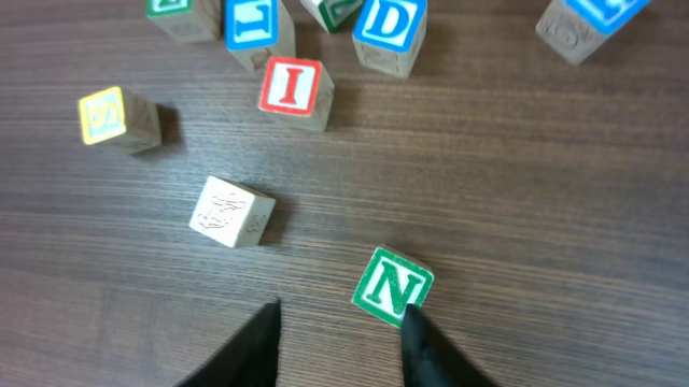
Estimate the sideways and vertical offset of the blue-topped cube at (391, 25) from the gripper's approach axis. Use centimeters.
right by 2.4 / up by 7.5
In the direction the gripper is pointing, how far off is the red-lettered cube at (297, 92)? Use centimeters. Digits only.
11.3
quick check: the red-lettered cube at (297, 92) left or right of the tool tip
left
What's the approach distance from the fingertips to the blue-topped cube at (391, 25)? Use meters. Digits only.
0.121
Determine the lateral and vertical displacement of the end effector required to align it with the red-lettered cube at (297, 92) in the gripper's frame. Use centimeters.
left by 2.3 / up by 4.3
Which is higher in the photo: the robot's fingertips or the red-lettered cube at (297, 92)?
the red-lettered cube at (297, 92)
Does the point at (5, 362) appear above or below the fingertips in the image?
below
